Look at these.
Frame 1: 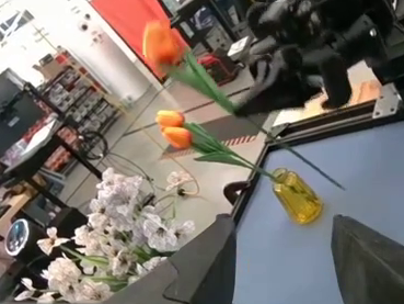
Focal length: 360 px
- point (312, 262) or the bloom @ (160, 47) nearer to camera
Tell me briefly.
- Should be the bloom @ (160, 47).
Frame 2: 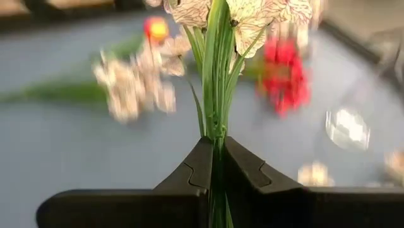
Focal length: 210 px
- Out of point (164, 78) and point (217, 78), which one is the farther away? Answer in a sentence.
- Point (164, 78) lies farther out.
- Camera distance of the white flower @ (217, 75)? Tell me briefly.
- 11.5 cm.
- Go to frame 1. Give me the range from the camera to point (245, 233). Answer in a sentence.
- It's roughly 72.5 cm from the lens.
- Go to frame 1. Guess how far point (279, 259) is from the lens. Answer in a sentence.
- Point (279, 259) sits about 60.9 cm away.
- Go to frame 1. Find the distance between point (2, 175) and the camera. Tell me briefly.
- Roughly 312.3 cm from the viewpoint.
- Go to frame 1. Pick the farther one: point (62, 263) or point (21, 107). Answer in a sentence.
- Point (21, 107) is the more distant one.
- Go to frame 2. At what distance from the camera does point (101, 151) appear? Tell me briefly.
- 24.2 cm or so.
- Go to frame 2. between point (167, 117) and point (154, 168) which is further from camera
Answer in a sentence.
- Point (167, 117), it's more distant.
